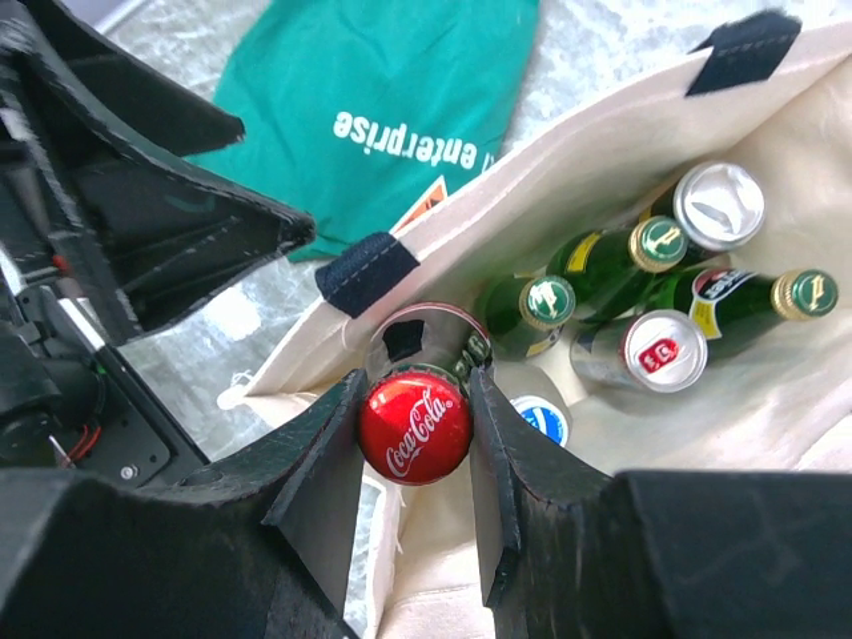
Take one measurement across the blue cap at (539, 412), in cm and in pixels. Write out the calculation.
Actual span: about 3.0 cm
Opposite edges: (518, 397), (569, 434)
Span in pixels = sqrt((569 - 518)^2 + (434 - 397)^2) = 63 px
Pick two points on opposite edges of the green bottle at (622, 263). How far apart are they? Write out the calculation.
Actual span: about 5.3 cm
Opposite edges: (603, 230), (641, 297)
Span in pixels = sqrt((641 - 603)^2 + (297 - 230)^2) = 77 px
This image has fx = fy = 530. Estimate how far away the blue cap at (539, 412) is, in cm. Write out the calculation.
Depth = focal length * actual span / span in pixels = 530 * 3.0 / 63 = 25.2 cm
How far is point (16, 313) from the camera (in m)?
0.455
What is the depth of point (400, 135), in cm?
42.3
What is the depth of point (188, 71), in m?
0.479
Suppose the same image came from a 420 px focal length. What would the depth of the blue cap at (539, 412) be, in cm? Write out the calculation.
Depth = focal length * actual span / span in pixels = 420 * 3.0 / 63 = 20.0 cm
